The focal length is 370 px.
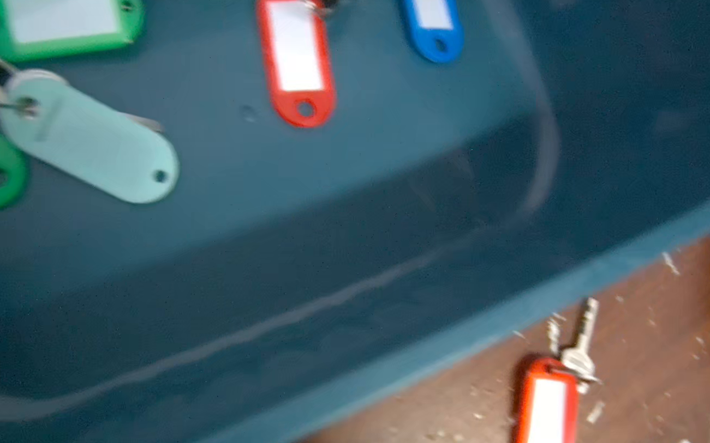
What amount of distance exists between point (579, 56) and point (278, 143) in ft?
0.36

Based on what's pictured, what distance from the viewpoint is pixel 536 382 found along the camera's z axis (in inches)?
5.04

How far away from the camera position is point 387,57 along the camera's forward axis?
0.15 m

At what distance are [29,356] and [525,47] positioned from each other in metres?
0.20

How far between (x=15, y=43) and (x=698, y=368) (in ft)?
0.89

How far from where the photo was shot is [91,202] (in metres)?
0.11

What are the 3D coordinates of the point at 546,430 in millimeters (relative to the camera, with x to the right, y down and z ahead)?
(68, 70, 125)

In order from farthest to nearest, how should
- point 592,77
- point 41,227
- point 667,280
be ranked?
point 667,280
point 592,77
point 41,227

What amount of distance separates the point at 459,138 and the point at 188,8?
0.10 meters

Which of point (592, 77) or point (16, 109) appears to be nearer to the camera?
point (16, 109)

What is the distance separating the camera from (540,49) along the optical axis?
154mm

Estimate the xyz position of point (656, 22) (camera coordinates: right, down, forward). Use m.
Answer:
(0.088, -0.054, 0.118)

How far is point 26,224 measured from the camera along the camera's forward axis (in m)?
0.10

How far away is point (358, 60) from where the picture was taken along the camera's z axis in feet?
0.47

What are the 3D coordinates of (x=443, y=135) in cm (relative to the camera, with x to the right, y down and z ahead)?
(3.3, -2.9, 14.5)

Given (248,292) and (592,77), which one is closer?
(248,292)

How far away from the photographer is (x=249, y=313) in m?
0.11

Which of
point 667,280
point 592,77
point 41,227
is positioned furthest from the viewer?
point 667,280

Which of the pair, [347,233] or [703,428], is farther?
[703,428]

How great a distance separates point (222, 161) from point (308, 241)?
1.46 inches

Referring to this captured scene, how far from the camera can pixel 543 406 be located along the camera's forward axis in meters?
0.13

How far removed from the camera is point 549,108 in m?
0.15

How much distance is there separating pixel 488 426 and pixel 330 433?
0.06 meters
